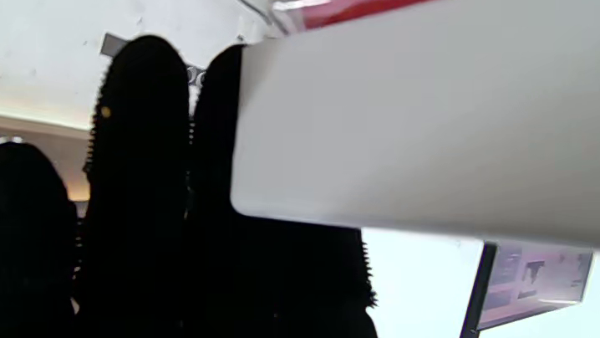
<question>Determine whether pixel <99, 25> is positioned at a distance of less than 4 ft from the camera. Yes or no?</question>
<answer>yes</answer>
<question>What's the distance from my viewpoint to pixel <568, 330> in feet?</question>
<answer>6.5 ft</answer>
<question>Determine whether pixel <449, 326> is positioned at a distance of less than 3 ft from the camera. Yes or no?</question>
<answer>no</answer>
